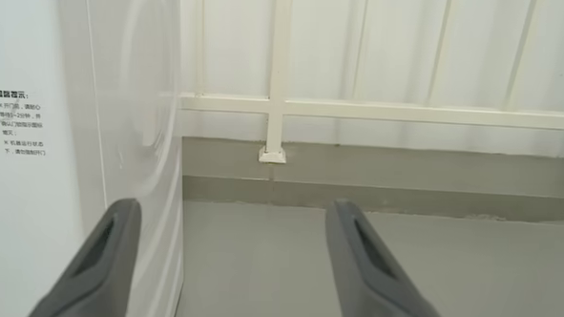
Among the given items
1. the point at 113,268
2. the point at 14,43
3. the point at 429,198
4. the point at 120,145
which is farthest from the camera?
the point at 429,198

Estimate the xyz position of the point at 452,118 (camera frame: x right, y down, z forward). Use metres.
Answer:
(0.451, -0.106, 1.339)

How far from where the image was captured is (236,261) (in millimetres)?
1024

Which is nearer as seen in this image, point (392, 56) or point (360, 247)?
point (360, 247)

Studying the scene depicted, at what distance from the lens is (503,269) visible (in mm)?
1102

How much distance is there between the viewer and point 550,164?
58.88 inches

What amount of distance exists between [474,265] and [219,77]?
81.7 cm

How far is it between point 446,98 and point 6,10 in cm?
128.1

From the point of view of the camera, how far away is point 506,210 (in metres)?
1.307

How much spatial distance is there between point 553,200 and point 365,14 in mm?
684

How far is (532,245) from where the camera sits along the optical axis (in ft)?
3.954

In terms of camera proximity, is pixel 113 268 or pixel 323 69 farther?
pixel 323 69

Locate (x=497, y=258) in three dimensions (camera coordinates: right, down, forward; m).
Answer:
(0.490, 0.231, 1.145)

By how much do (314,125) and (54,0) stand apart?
3.978 feet

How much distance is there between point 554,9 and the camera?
1332 mm

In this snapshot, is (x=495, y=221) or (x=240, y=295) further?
(x=495, y=221)

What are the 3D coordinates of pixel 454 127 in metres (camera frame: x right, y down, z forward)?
(0.511, -0.093, 1.500)

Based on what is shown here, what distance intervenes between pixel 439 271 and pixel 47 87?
966mm

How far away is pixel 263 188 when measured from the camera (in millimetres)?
1257

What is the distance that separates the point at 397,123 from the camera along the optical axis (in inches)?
58.57

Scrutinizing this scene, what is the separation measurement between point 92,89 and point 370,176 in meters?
1.048

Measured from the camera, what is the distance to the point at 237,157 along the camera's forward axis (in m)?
1.368

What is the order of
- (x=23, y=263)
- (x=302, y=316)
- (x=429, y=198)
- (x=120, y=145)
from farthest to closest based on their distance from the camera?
(x=429, y=198)
(x=302, y=316)
(x=120, y=145)
(x=23, y=263)
